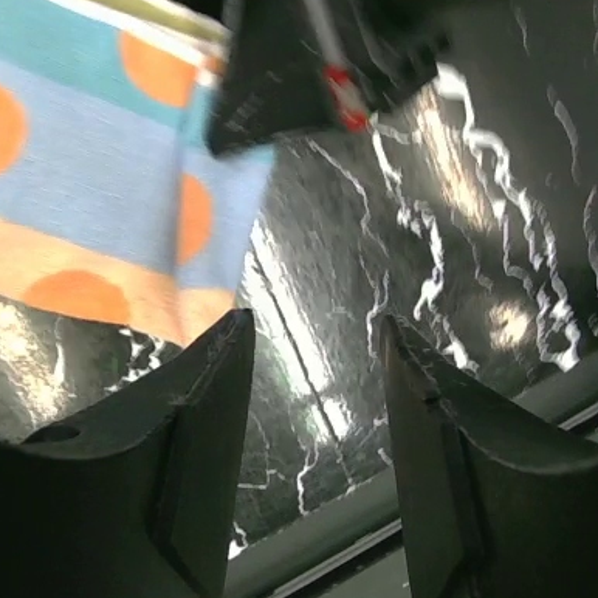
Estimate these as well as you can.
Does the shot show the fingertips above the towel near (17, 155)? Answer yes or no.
No.
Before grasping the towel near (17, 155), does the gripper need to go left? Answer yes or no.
yes
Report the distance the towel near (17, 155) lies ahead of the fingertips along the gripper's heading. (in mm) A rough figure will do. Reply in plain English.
103 mm forward.
